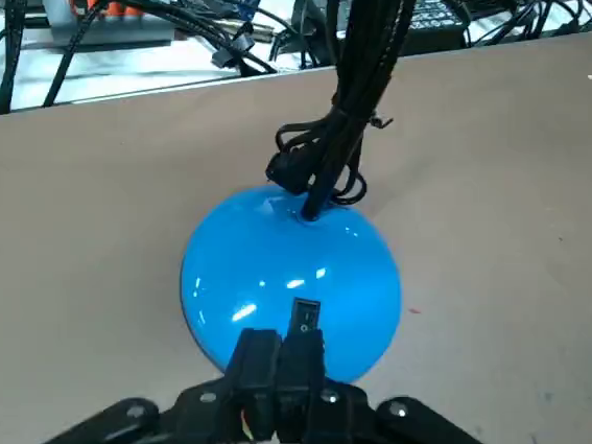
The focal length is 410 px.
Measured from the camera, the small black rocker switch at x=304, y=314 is 8.3 inches away.
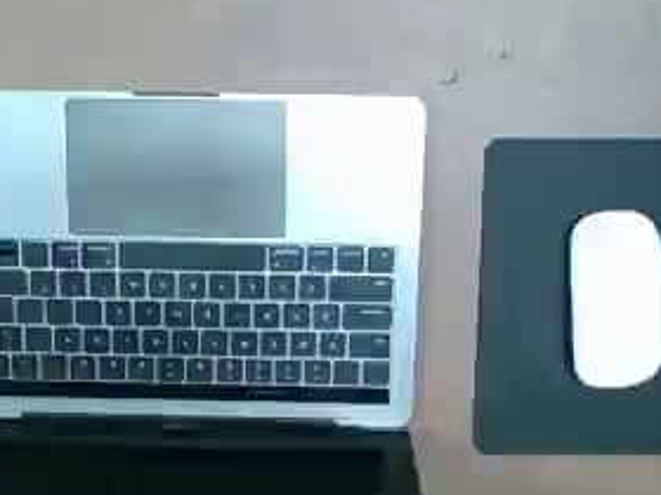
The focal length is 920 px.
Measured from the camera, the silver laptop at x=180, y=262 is 22.7 inches away.
